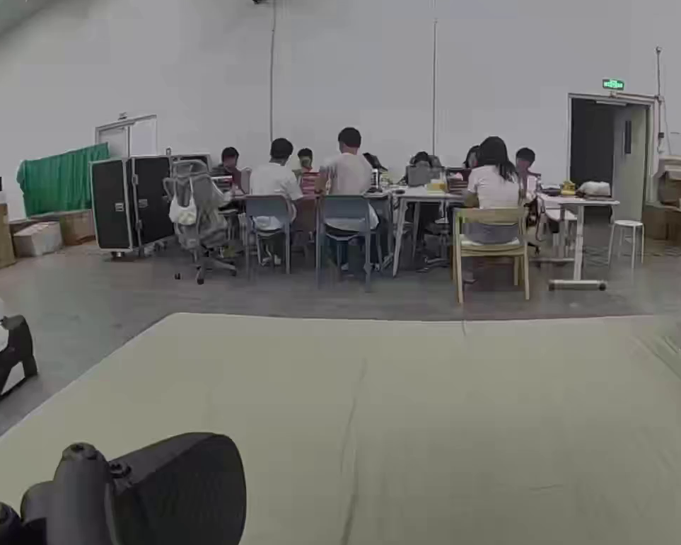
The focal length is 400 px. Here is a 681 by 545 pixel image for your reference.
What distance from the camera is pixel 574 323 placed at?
3.957 feet

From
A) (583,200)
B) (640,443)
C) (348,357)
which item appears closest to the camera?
(640,443)

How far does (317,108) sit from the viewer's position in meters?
6.102

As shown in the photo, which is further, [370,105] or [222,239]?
[370,105]

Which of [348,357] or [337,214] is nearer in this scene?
[348,357]

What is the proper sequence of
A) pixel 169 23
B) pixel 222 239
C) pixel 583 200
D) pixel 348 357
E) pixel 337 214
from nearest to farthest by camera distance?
pixel 348 357 < pixel 583 200 < pixel 337 214 < pixel 222 239 < pixel 169 23

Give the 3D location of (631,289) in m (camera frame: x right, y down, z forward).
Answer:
(2.424, 0.184, 2.771)

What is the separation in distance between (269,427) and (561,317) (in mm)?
2263

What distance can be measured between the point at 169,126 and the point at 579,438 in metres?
7.790

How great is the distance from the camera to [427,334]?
1.283m

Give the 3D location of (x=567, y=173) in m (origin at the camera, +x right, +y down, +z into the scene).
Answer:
(3.442, -1.559, 5.365)

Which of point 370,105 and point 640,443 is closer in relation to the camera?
point 640,443

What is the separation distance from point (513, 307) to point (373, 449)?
7.470ft

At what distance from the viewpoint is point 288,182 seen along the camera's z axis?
143.55 inches

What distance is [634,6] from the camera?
168.50 inches

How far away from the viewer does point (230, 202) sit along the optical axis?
163.26 inches

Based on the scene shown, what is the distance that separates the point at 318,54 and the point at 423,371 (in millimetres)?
6114

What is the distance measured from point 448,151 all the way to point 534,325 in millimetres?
5040

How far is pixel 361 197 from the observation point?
3220mm

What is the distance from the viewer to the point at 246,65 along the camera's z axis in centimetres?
622.1

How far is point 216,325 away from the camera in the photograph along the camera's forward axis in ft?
4.996

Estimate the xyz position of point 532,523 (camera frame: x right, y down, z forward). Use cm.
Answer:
(27.2, 41.2, 51.2)

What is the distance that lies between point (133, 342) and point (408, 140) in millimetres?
5314
